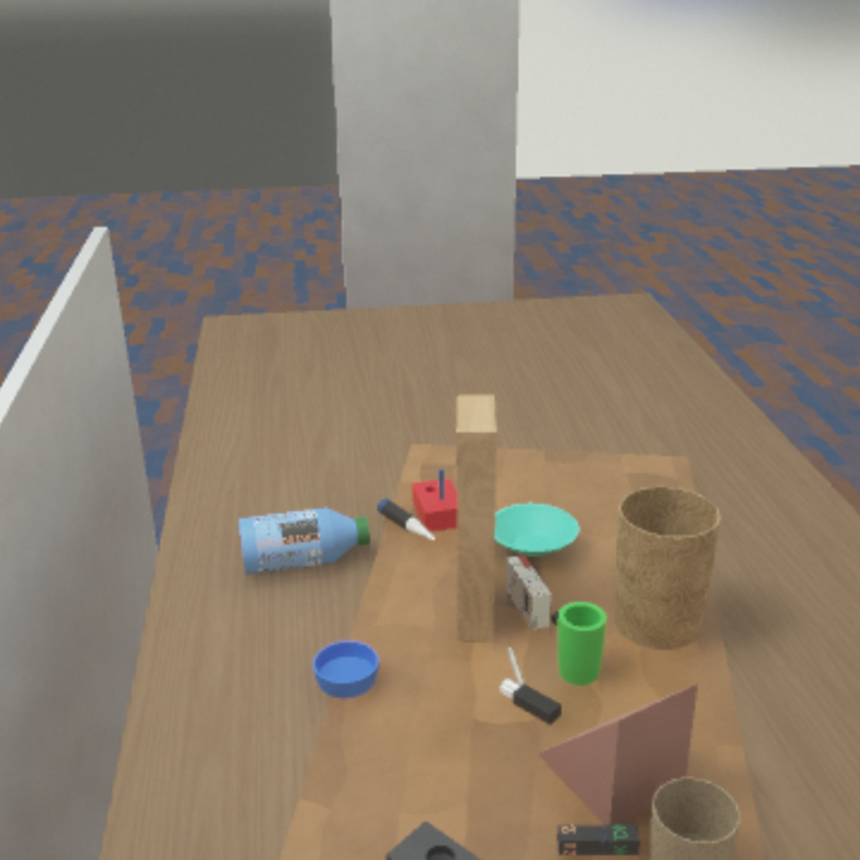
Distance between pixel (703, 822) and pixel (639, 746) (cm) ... 8
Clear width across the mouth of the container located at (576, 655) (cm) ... 3
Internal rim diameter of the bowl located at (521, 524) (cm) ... 9
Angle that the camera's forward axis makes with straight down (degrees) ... 63
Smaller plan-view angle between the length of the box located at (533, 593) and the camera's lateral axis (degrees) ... 73
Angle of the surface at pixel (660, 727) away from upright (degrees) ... 0
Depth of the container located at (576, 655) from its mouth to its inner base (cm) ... 6
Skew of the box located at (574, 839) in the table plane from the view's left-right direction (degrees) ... 1
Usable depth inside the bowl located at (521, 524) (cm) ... 2
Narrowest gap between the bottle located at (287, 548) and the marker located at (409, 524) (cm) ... 5
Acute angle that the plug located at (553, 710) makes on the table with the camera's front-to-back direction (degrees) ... 47
